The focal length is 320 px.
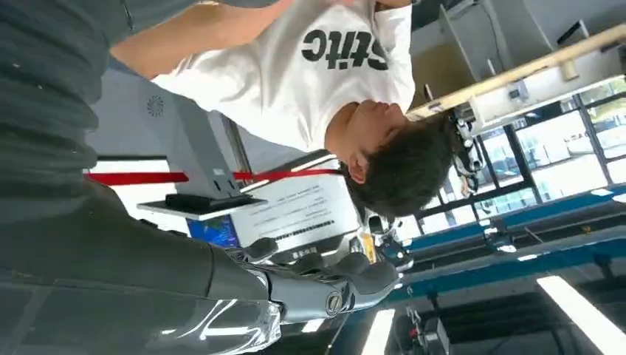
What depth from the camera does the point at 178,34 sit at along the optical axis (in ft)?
1.467

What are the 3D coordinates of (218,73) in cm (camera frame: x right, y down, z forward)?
(-16.6, -18.6, 55.9)

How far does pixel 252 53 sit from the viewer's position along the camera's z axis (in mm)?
600

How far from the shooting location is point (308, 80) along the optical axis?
647 millimetres

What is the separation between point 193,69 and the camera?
0.532 meters

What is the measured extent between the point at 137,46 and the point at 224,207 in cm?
84.3

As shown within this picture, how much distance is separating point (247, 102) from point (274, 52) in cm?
11.0

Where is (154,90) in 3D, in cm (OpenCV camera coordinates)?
(-68.0, -38.1, 135.8)

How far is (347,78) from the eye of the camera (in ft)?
2.243

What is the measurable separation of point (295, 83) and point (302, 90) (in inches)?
0.82

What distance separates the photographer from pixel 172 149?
1310 mm

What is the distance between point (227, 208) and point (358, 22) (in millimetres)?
846

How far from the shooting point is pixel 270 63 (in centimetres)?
61.0

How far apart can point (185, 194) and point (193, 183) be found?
58mm

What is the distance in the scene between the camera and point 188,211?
3.861 ft

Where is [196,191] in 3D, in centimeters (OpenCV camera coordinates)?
(-46.6, 4.9, 127.3)

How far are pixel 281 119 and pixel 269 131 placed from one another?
4.2 centimetres

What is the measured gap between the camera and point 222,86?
1.877ft
